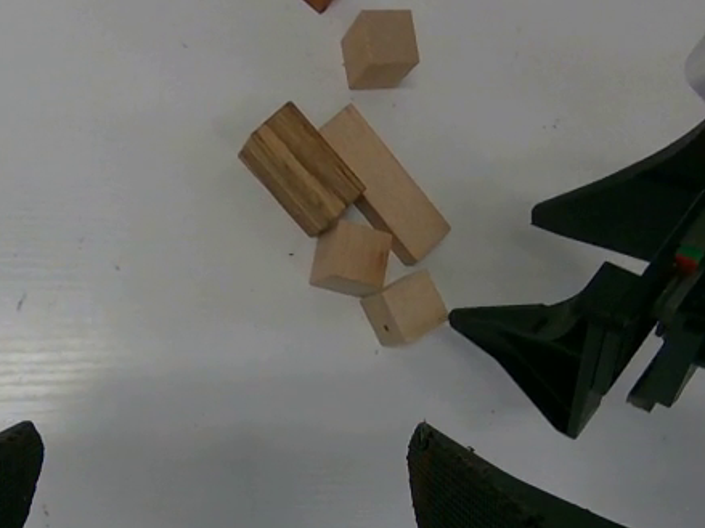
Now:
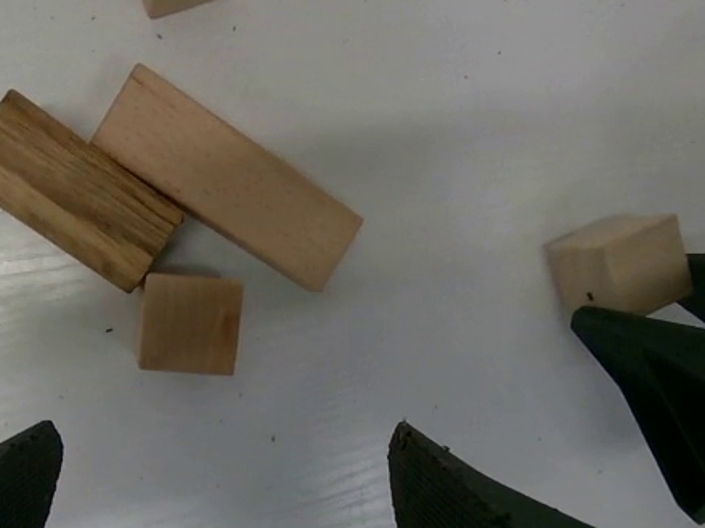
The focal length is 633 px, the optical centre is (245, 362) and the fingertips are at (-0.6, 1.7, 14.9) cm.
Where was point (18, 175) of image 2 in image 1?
[284, 144]
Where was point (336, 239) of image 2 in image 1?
[433, 234]
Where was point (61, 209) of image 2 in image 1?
[302, 167]
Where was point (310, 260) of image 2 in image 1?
[417, 241]
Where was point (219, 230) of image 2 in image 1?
[373, 209]
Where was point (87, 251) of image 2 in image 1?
[311, 193]
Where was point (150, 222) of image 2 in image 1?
[346, 184]
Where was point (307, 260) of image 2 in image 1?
[415, 241]
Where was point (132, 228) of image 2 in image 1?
[336, 186]
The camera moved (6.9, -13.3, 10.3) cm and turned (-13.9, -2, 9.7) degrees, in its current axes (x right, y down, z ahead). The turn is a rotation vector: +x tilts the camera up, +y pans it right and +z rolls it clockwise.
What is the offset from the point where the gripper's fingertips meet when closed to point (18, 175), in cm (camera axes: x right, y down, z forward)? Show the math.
Match in image 1: (284, 144)
Lens distortion: small
With the camera's turn undone = (284, 144) rotated by (13.9, 2, -9.7) degrees = (256, -54)
Parallax in x = 256 - 18 = 238 px
Pixels from centre = 256 - 245 = 11 px
Depth = (focal length * move right - pixels from centre * move ahead) / parallax = (633 * 6.9 - 11 * 10.3) / 238 = (4367.7 - 113.3) / 238 = 4254.4 / 238 = 17.9 cm
Right of the camera = (x - centre x) * depth / focal length = (18 - 245) * 17.9 / 633 = -6.4 cm
Down from the camera = (y - centre y) * depth / focal length = (175 - 362) * 17.9 / 633 = -5.3 cm
From the fingertips = (right, down, depth) - fingertips = (-6.4, -5.3, 17.9) - (-0.6, 1.7, 14.9) = (-5.8, -7.0, 3.0) cm
Between the fingers? no
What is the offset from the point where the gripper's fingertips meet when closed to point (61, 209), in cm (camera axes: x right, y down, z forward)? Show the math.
Match in image 1: (302, 167)
Lens distortion: small
With the camera's turn undone = (302, 167) rotated by (13.9, 2, -9.7) degrees = (280, -29)
Parallax in y = -29 - 209 = -238 px
Pixels from centre = -29 - 362 = -391 px
Depth = (focal length * move down - pixels from centre * move ahead) / parallax = (633 * (-13.3) - (-391) * 10.3) / (-238) = (-8418.9 - (-4027.3)) / (-238) = -4391.6 / (-238) = 18.5 cm
Right of the camera = (x - centre x) * depth / focal length = (61 - 245) * 18.5 / 633 = -5.4 cm
Down from the camera = (y - centre y) * depth / focal length = (209 - 362) * 18.5 / 633 = -4.5 cm
From the fingertips = (right, down, depth) - fingertips = (-5.4, -4.5, 18.5) - (-0.6, 1.7, 14.9) = (-4.8, -6.2, 3.6) cm
Between the fingers? no
